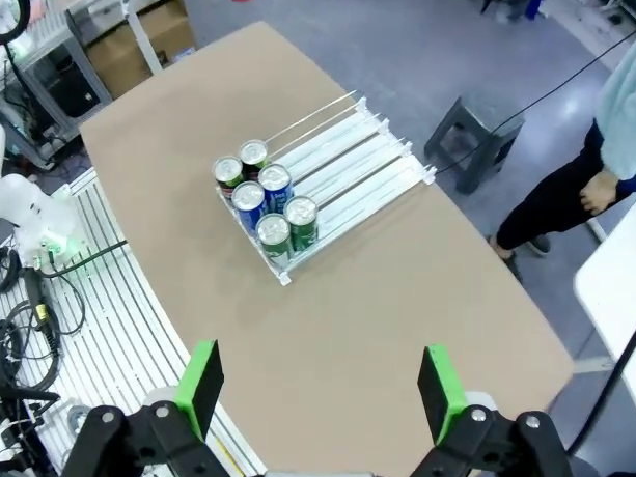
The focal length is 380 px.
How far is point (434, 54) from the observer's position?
206.6cm

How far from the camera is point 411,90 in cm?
195.9

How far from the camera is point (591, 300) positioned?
0.67 metres

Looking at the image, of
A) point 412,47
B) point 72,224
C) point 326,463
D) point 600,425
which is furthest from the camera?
point 412,47

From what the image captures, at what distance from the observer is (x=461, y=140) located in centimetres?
182.1

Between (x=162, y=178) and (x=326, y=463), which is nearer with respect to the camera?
(x=326, y=463)

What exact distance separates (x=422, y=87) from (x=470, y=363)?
5.775 ft

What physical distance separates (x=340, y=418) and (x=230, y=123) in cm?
65.9

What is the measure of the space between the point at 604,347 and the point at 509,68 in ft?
5.88

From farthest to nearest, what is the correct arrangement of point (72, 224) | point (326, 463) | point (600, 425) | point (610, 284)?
point (600, 425) > point (72, 224) > point (610, 284) > point (326, 463)

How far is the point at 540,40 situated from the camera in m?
2.20

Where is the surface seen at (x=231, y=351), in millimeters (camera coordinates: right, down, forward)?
(-155, 203, 642)

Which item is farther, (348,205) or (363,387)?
(348,205)

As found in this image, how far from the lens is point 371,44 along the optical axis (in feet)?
6.82

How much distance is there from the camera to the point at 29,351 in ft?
2.47

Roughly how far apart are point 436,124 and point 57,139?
6.887ft

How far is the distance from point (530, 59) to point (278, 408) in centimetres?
266.3

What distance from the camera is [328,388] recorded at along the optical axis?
0.62 m

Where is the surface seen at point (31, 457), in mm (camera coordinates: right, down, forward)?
(-736, 559, 629)

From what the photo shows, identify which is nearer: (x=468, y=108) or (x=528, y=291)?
(x=468, y=108)

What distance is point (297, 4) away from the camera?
2.20 meters

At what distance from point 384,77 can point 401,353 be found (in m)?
1.77

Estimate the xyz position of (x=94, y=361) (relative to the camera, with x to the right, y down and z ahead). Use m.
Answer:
(-0.535, 0.293, 0.753)
